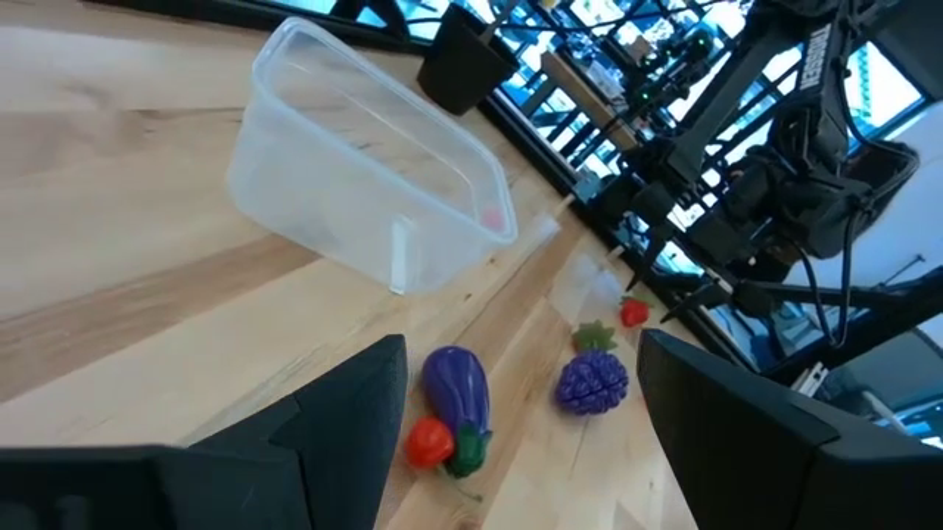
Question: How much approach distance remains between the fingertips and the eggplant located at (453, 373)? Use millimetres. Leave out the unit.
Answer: 145

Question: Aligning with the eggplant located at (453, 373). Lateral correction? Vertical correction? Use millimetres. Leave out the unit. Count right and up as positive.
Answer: -24, -96

